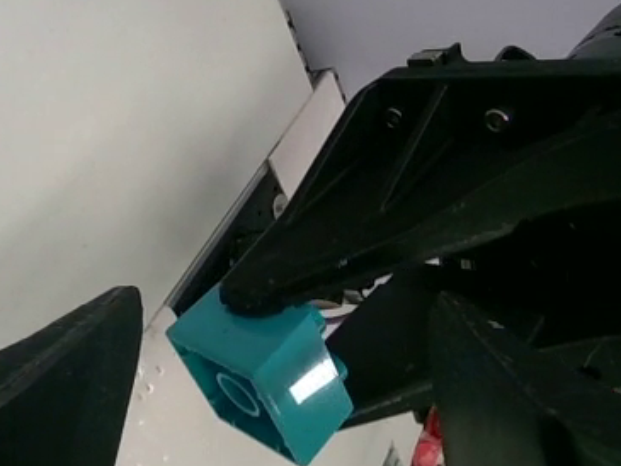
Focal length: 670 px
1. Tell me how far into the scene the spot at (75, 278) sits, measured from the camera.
Roughly 47.8 cm from the viewpoint.
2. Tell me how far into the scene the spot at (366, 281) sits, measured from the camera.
Roughly 14.6 cm from the viewpoint.
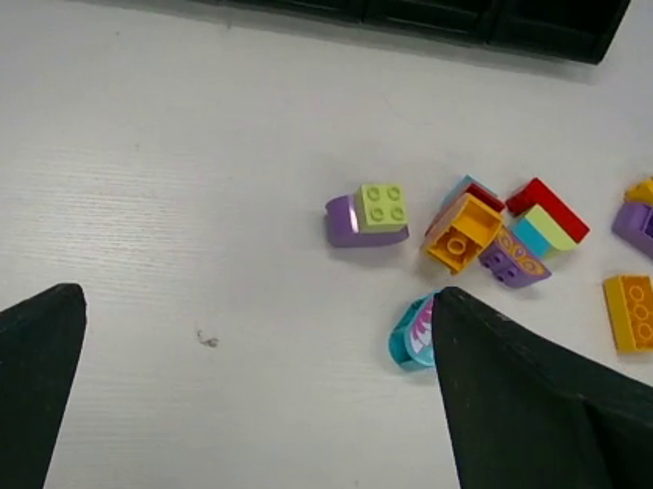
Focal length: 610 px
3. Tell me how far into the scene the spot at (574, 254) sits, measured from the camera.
Roughly 55.0 cm from the viewpoint.
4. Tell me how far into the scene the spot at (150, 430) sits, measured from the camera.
Roughly 41.2 cm from the viewpoint.
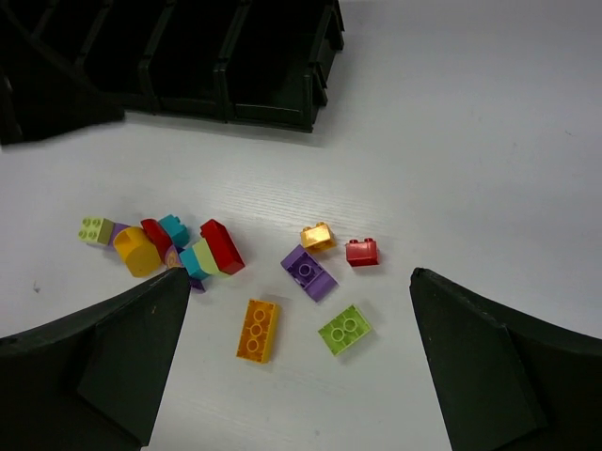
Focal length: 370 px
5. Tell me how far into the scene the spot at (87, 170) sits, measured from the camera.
Roughly 57.2 cm from the viewpoint.
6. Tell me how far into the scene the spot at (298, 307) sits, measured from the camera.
Roughly 41.4 cm from the viewpoint.
